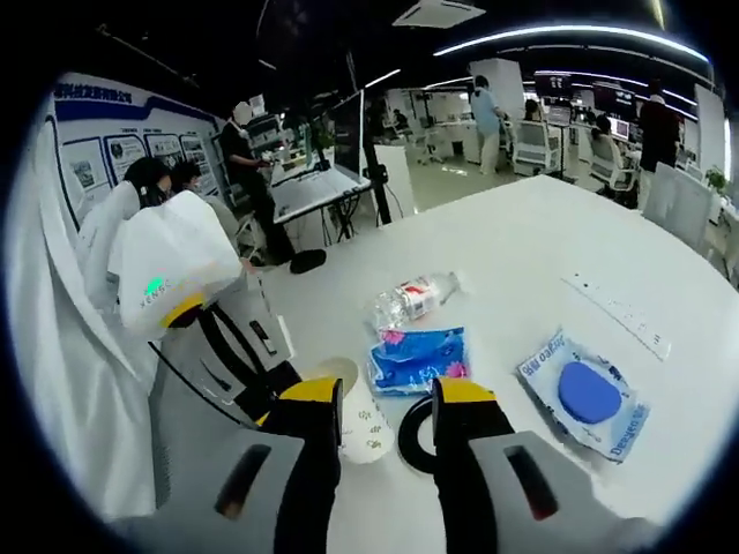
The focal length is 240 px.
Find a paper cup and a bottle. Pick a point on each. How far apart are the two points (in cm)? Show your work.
Paper cup: at (367, 438), depth: about 14.8 cm
Bottle: at (401, 305), depth: about 36.5 cm
Difference in the image plane: about 8.0 cm
Depth difference = 36.5 - 14.8 = 21.7 cm
Straight-line distance = sqrt(difference in the image plane^2 + depth difference^2) = sqrt(8.0^2 + 21.7^2) = 23.1 cm
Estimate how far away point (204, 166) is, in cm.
297.2
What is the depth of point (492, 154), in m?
3.143
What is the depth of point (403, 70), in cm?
390.7
